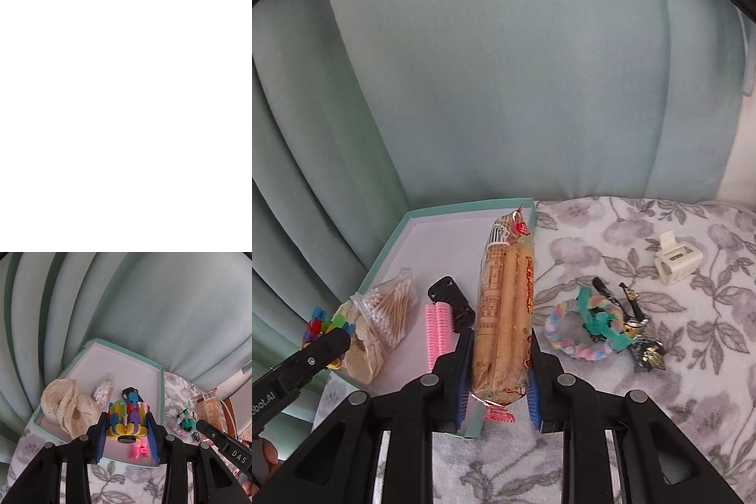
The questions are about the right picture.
Prompt: Can I get the width of the snack packet near 504,305 (centimetres)?
Response: 2.3 cm

Prompt: The ridged pink plastic comb near 434,333 and the snack packet near 504,305: distance?
A: 14.6 cm
B: 1.7 cm
C: 7.2 cm
D: 3.5 cm
Response: A

